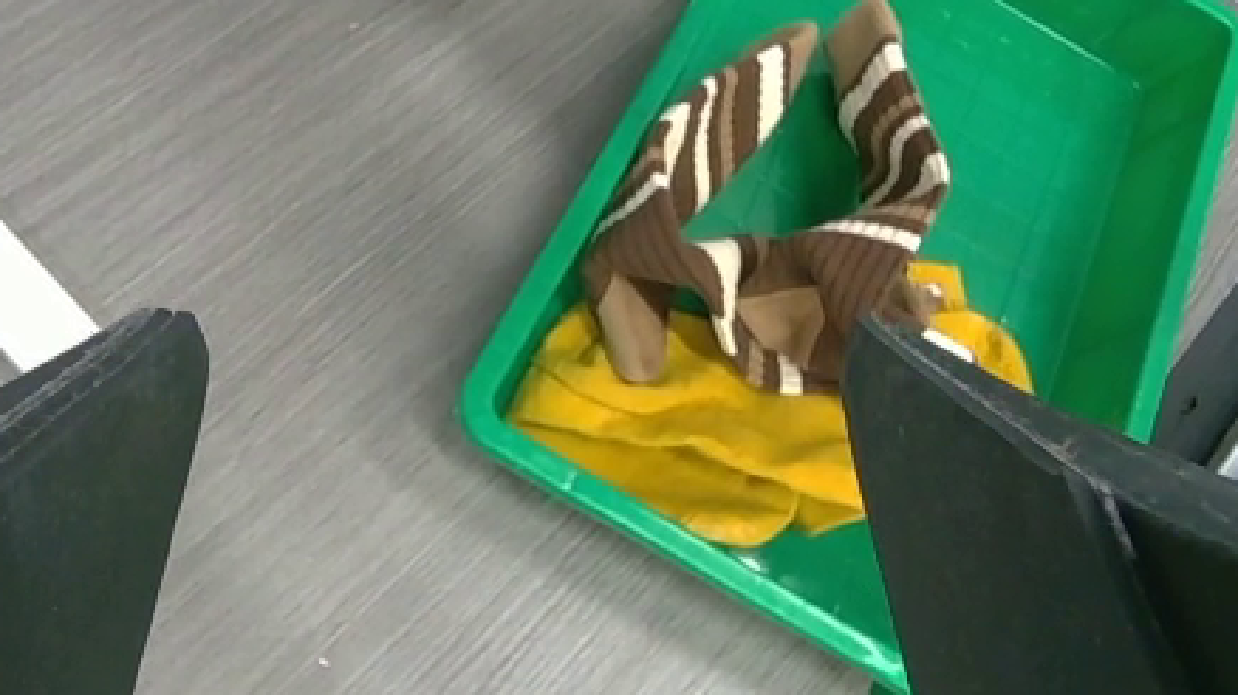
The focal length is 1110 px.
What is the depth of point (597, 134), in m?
0.508
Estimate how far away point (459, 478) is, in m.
0.436
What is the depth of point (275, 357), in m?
0.439
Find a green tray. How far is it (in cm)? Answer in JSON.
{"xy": [1083, 86], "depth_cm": 57.8}
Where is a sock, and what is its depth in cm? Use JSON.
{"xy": [637, 266], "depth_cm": 42.0}
